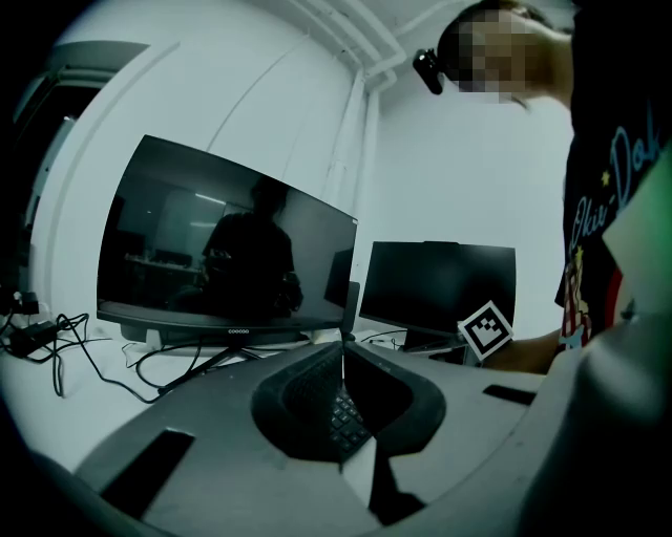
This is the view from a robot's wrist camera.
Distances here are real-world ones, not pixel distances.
range point 296,140 to point 431,337	101 centimetres.
point 296,140 distance from lens	60 centimetres.
sensor-to-point 395,342 distance	66 centimetres.
Euclidean distance point 244,211 to point 441,160	105 centimetres.
range to point 244,211	30 centimetres.
depth reading for point 311,142	66 centimetres.
